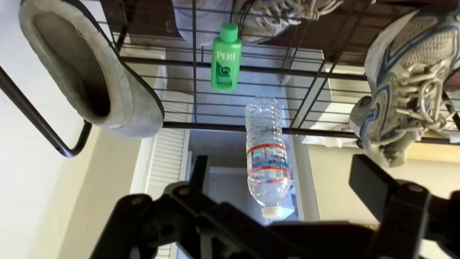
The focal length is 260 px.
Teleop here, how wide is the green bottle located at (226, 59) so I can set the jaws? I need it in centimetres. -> 4.0 cm
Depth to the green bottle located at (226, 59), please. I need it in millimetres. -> 360 mm
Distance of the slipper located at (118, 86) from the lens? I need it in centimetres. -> 34.5 cm
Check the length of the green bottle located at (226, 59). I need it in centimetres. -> 10.0 cm
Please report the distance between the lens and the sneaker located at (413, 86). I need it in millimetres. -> 338 mm
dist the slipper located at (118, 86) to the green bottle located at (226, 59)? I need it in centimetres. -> 14.6 cm
